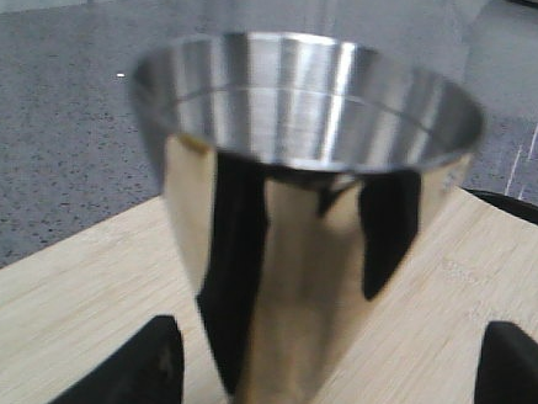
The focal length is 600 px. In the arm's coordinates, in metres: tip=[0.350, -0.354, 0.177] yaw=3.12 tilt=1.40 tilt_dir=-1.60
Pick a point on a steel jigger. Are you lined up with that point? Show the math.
Steel jigger: pixel (299, 250)
Spot straight below the gripper: (333, 359)
Gap right in the image ≈ -0.009 m
Gap up in the image ≈ -0.028 m (as if seen from straight overhead; perspective puts the point's pixel above the landing spot)
Image right, in the arm's axes = (cos(yaw), sin(yaw)) = (cos(3.12), sin(3.12)) = (-1.000, 0.022)
Image up, in the arm's axes = (-sin(yaw), cos(yaw)) = (-0.022, -1.000)
Move = gap right * image right + gap up * image up = -0.009 * (-1.000, 0.022) + (-0.028) * (-0.022, -1.000) = (0.010, 0.028) m
Target = tip + move = (0.350, -0.354) + (0.010, 0.028) = (0.360, -0.326) m
Distance to move = sqrt(0.010^2 + 0.028^2) = 0.030 m
Lined up (within 0.02 m)? 0.030 >= 0.02, so no
